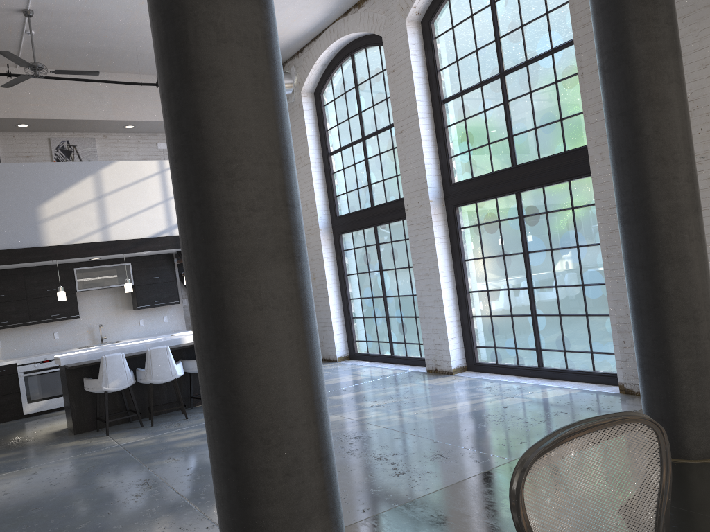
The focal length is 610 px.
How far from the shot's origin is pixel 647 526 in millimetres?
1615

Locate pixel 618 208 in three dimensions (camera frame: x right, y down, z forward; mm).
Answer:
(1852, -474, 4327)

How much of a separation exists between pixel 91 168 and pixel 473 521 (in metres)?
7.05

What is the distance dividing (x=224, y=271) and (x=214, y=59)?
2.69 ft

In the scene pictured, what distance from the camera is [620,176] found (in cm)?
423

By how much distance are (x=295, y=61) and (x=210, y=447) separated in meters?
9.34

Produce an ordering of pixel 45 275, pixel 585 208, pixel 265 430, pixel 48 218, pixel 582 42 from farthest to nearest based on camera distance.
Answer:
pixel 45 275, pixel 48 218, pixel 585 208, pixel 582 42, pixel 265 430

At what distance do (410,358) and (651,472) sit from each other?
7715 mm

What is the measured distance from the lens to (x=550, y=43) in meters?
6.64

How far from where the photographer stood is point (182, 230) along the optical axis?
2490 mm

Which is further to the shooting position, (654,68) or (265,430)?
(654,68)

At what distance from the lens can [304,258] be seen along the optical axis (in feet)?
8.43

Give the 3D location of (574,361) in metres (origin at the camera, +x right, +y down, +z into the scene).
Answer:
(2.45, 0.96, 6.87)

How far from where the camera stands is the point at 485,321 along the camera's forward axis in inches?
314

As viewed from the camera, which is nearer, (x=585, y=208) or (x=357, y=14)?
(x=585, y=208)

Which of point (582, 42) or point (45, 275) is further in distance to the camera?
point (45, 275)

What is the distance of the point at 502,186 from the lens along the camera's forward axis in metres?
7.37

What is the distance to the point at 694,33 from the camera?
5.07 metres

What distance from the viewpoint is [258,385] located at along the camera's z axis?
239 centimetres

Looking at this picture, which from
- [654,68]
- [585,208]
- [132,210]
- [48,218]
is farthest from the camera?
[132,210]

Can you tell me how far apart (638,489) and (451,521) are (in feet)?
7.14

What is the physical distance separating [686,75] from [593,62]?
0.94 metres

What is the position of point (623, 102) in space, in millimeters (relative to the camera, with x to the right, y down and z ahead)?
(1807, -1167, 4134)
